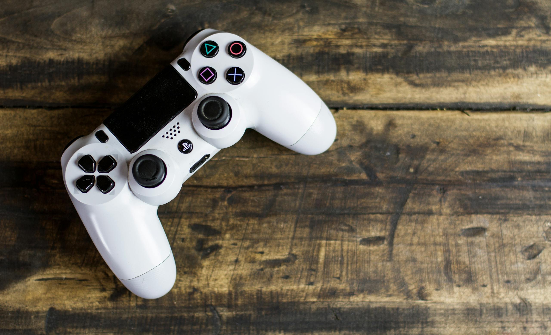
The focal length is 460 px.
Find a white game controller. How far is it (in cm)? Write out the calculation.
Pixel: (182, 146)
Opposite edges: (87, 229), (275, 62)
Apparent span = sqrt((275 - 87)**2 + (229 - 62)**2) = 251 px
Physical span ~ 15.3 cm
Distance from the camera = focal length * physical span / apparent span = 460 * 15.3 / 251 = 28.0 cm
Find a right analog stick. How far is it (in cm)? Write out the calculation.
Pixel: (214, 112)
Opposite edges: (200, 102), (227, 123)
Apparent span = sqrt((227 - 200)**2 + (123 - 102)**2) = 34 px
Physical span ~ 2.0 cm
Distance from the camera = focal length * physical span / apparent span = 460 * 2.0 / 34 = 27.1 cm
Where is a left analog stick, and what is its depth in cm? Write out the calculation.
Pixel: (149, 170)
Opposite edges: (135, 161), (163, 180)
Apparent span = sqrt((163 - 135)**2 + (180 - 161)**2) = 34 px
Physical span ~ 2.0 cm
Distance from the camera = focal length * physical span / apparent span = 460 * 2.0 / 34 = 27.1 cm
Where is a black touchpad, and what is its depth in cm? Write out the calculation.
Pixel: (151, 109)
Opposite edges: (117, 138), (185, 80)
Apparent span = sqrt((185 - 117)**2 + (138 - 80)**2) = 89 px
Physical span ~ 5.5 cm
Distance from the camera = focal length * physical span / apparent span = 460 * 5.5 / 89 = 28.4 cm
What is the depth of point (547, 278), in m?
0.327
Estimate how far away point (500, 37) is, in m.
0.333
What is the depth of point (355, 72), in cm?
32.9
